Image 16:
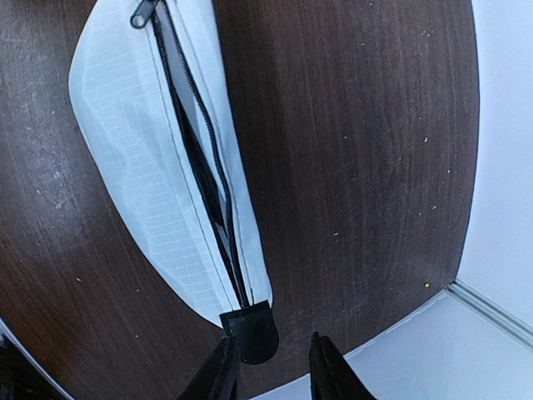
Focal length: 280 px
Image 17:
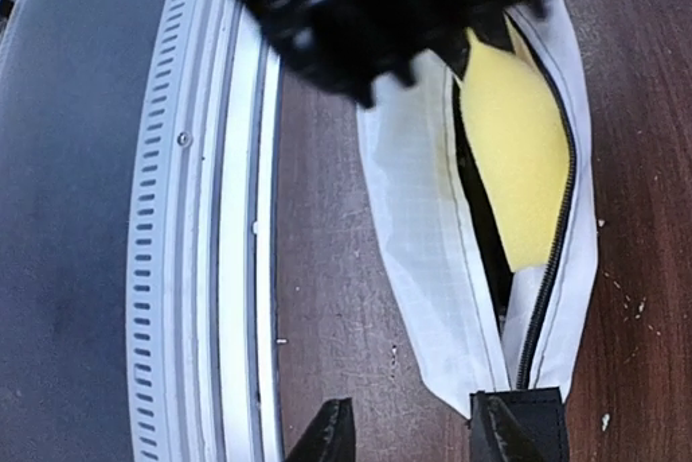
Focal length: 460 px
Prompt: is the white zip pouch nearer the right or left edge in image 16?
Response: left

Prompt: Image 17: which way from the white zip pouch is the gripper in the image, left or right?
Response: left

